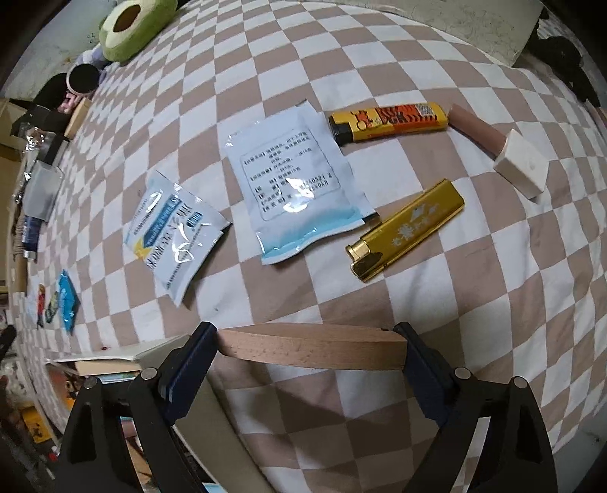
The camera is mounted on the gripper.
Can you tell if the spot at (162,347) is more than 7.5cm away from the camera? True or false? true
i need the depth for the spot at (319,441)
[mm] The spot at (319,441) lies at roughly 137mm from the camera.
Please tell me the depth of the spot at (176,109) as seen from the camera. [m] The z-distance from the camera to the spot at (176,109) is 0.195m.
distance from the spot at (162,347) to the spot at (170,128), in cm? The spot at (162,347) and the spot at (170,128) are 21.6cm apart.
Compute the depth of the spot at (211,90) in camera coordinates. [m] The camera sees the spot at (211,90) at a depth of 0.187m.
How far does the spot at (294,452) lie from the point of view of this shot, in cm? Relative to the camera, the spot at (294,452) sits at a depth of 14.1cm.
